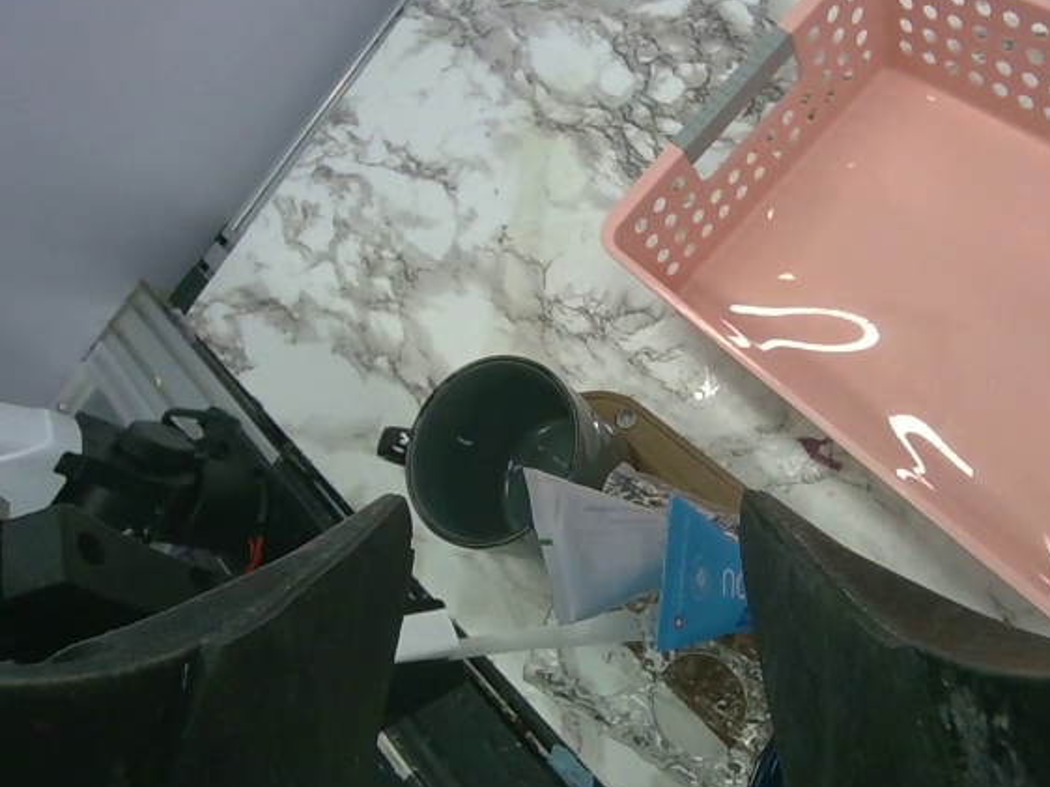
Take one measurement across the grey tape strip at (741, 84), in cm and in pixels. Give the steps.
True span ≈ 7.9 cm
Endpoints: (682, 149), (788, 34)
Span in pixels = √((788 - 682)² + (149 - 34)²) = 156 px
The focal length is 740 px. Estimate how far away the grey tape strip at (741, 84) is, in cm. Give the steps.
Depth = focal length · true span / span in pixels = 740 · 7.9 / 156 = 37.5 cm
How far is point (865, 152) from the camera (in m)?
0.421
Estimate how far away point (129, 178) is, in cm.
62.5
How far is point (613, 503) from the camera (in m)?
0.269
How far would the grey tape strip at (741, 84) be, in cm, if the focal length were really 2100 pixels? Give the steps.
Depth = focal length · true span / span in pixels = 2100 · 7.9 / 156 = 106.3 cm
